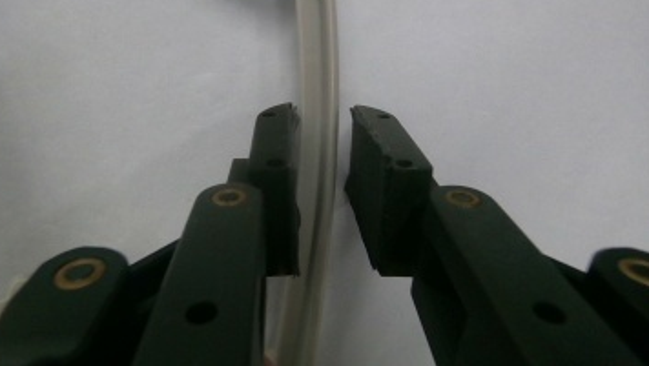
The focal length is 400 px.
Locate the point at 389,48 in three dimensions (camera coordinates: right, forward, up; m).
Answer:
(0.018, 0.112, 0.038)

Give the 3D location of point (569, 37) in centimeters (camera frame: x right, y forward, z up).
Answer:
(7.5, 12.5, 4.5)

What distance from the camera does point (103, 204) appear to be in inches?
3.67

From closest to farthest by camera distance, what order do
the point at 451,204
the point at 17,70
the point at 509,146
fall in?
1. the point at 451,204
2. the point at 17,70
3. the point at 509,146

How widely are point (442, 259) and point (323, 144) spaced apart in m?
0.044

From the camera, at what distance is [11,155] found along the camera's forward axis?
8.9 centimetres

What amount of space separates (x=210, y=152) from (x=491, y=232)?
68 mm

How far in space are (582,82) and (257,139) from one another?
0.106 meters

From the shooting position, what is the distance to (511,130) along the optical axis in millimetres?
119

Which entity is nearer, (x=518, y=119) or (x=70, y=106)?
(x=70, y=106)

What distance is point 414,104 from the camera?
11.3cm

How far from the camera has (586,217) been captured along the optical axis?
0.122 m

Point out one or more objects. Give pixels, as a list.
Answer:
- hanger [319,141]

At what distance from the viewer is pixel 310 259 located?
97 mm

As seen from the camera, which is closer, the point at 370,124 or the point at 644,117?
the point at 370,124

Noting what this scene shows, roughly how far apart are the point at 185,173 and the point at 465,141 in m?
0.078

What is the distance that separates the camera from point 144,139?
0.096m

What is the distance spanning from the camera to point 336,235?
10.0 cm
